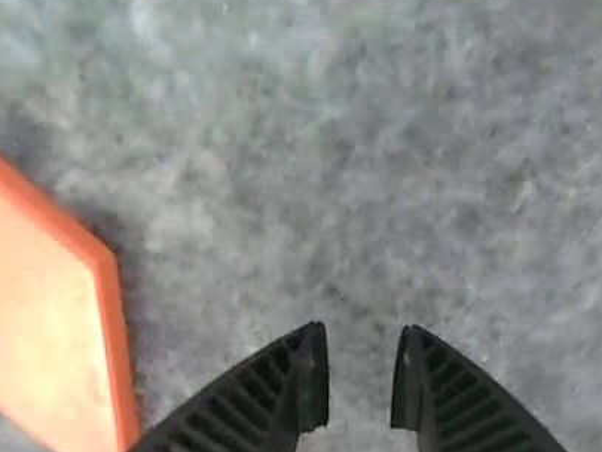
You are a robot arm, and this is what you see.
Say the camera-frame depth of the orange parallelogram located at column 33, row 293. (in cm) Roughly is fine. Around 12 cm
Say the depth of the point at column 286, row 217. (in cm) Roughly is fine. Around 12 cm
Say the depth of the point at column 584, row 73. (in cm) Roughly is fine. Around 11 cm
